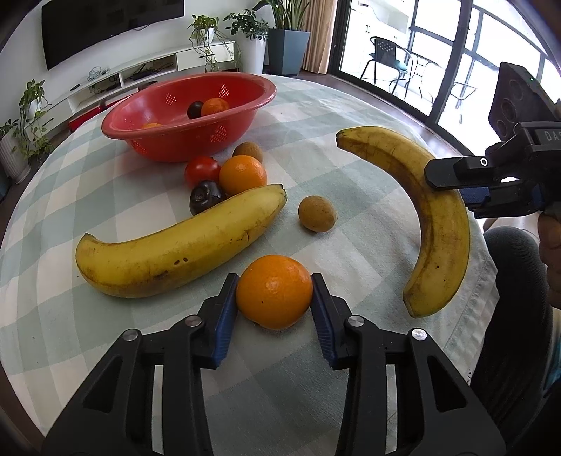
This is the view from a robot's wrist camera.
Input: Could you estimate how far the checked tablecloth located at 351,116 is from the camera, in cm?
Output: ~29.3 centimetres
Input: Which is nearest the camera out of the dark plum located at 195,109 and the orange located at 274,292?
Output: the orange
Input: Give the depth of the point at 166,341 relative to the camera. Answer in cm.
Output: ~6.2 centimetres
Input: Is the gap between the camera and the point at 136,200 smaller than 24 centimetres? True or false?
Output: true
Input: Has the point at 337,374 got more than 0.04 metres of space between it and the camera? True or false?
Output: true
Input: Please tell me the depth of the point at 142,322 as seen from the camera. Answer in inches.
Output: ~4.3 inches
